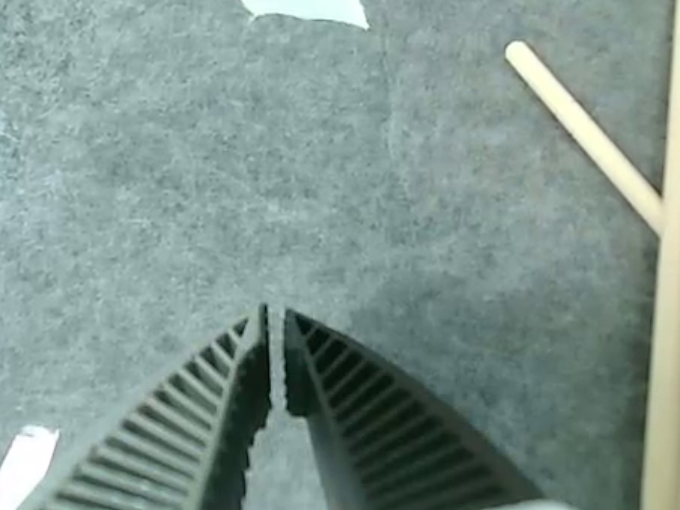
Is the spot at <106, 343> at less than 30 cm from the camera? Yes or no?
Yes.
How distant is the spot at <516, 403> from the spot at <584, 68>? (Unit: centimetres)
distance from the spot at <584, 68> to the spot at <516, 403> is roughly 8.0 cm
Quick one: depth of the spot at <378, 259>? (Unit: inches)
Seen from the camera, the spot at <378, 259> lies at a depth of 6.4 in.
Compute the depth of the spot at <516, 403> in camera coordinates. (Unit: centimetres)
The range from the camera to the spot at <516, 403> is 15.0 cm.
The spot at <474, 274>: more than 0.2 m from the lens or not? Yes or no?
No.
